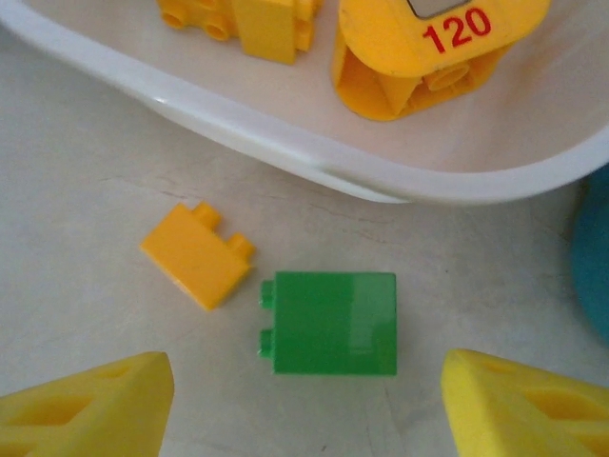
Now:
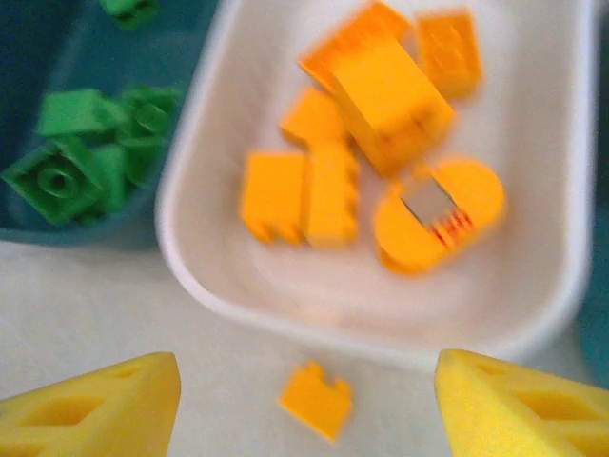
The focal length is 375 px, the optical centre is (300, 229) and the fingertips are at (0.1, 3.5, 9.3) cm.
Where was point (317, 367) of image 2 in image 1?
[208, 213]
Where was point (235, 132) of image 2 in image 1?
out of view
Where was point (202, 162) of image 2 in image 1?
out of view
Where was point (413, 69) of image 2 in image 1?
out of view
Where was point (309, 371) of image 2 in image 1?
[195, 216]
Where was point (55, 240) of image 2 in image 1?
out of view
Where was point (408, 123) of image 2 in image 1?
out of view
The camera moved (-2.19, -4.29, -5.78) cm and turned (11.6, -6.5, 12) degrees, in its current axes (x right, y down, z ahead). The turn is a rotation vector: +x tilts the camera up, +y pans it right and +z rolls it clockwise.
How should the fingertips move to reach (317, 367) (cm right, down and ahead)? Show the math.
Same point in image 1: (208, 213)
Lens distortion: small
With the camera's turn undone = (208, 213) rotated by (-11.6, 6.5, -12) degrees = (257, 304)
Parallax in y = 304 - 367 = -63 px
Pixels from centre = 304 - 229 = 75 px
Depth = (focal length × move down - pixels from centre × move ahead) / parallax = (375 × (-4.29) - 75 × (-5.78)) / (-63) = (-1608.75 - (-433.5)) / (-63) = -1175.25 / (-63) = 18.7 cm
Right of the camera = (x - centre x) × depth / focal length = (317 - 300) × 18.7 / 375 = 0.8 cm
Down from the camera = (y - centre y) × depth / focal length = (367 - 229) × 18.7 / 375 = 6.9 cm
From the fingertips = (right, down, depth) - fingertips = (0.8, 6.9, 18.7) - (0.1, 3.5, 9.3) = (0.7, 3.4, 9.4) cm
Is that point where the fingertips would close? no
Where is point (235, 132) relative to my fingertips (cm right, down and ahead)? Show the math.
Same point in image 1: out of view, so can't triangulate
Depth ≈ 20.2 cm
Right of the camera = (x - centre x) × depth / focal length = (235 - 300) × 20.2 / 375 = -3.5 cm
Down from the camera = (y - centre y) × depth / focal length = (132 - 229) × 20.2 / 375 = -5.2 cm
From the fingertips = (right, down, depth) - fingertips = (-3.5, -5.2, 20.2) - (0.1, 3.5, 9.3) = (-3.6, -8.7, 10.9) cm
Is that point where the fingertips would close? no
